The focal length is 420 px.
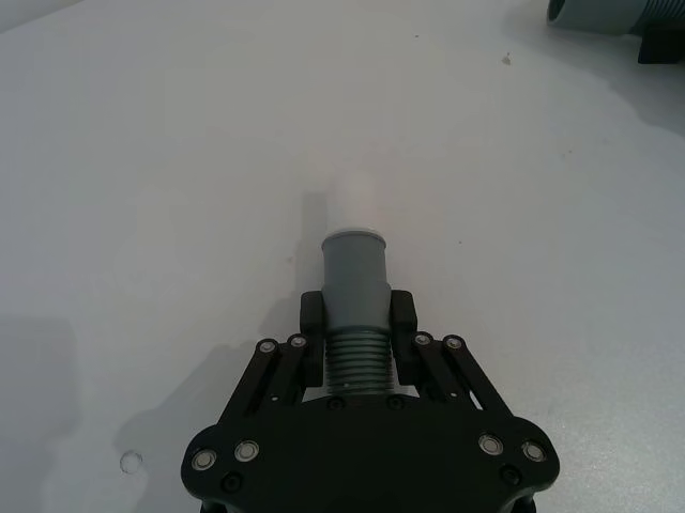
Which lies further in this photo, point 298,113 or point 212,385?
point 298,113

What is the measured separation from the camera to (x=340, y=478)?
86 mm

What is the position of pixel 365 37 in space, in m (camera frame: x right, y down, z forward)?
(0.014, -0.125, 0.237)

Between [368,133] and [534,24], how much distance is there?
0.493 ft

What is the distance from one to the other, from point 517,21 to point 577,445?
246 millimetres

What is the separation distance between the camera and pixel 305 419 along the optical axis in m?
0.103

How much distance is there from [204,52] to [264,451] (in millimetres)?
194

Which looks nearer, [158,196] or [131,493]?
[131,493]

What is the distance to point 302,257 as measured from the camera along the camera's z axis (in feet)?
0.593

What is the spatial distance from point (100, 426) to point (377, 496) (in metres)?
0.109

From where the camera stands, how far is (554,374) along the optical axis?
175 millimetres

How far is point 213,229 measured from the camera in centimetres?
17.8

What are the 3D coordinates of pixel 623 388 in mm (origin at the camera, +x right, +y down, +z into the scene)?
(120, 55, 177)

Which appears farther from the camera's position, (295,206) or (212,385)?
(295,206)

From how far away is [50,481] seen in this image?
5.35 inches

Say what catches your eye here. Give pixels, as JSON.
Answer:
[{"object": "white stub", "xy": [353, 204]}]

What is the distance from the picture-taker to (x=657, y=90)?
257 mm

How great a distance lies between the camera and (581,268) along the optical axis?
0.198 metres
